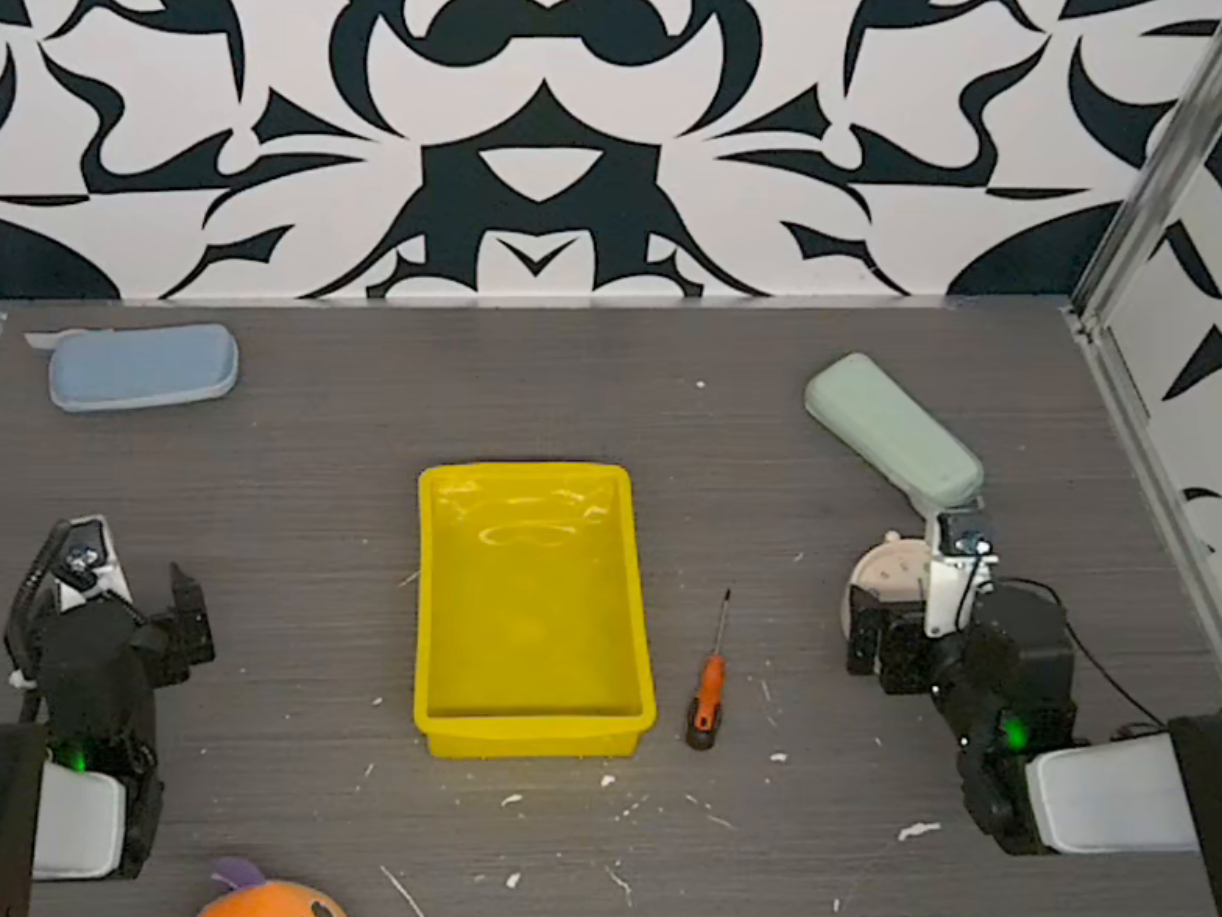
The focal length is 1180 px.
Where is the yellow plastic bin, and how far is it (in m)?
(532, 640), 0.992 m
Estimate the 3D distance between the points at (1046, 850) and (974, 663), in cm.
12.3
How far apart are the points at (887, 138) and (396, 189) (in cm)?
47.8
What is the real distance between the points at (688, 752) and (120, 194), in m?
0.76
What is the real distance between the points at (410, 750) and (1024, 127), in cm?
80.7
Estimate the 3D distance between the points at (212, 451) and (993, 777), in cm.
72.9
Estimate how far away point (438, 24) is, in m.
1.04
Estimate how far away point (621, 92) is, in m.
1.10
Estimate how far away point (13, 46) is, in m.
1.05
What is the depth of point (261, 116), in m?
1.11
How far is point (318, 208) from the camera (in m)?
1.19
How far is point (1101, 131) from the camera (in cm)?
113.4
